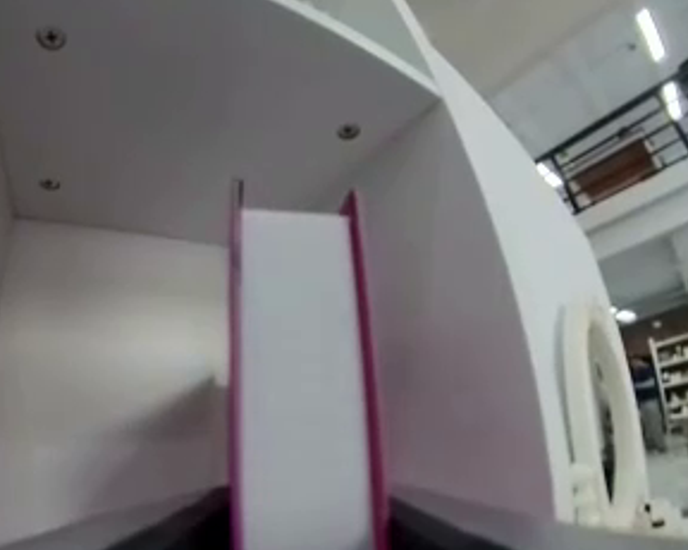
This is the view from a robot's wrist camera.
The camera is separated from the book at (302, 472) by 8.4 cm.
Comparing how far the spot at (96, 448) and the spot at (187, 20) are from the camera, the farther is the spot at (96, 448).
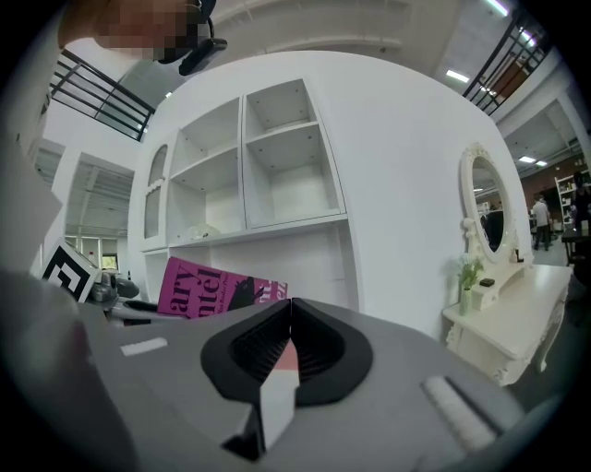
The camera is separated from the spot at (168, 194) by 48.9 cm.
